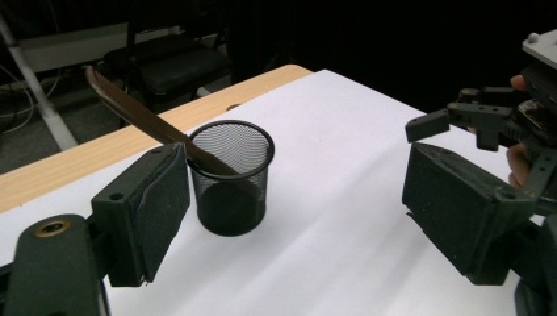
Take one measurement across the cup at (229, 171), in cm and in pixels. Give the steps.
Physical span: about 12.8 cm
Edges: (223, 234), (234, 120)
Span in the image = sqrt((234 - 223)^2 + (234 - 120)^2) = 115 px
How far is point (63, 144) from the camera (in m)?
1.28
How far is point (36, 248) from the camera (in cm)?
5.7
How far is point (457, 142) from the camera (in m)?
0.49
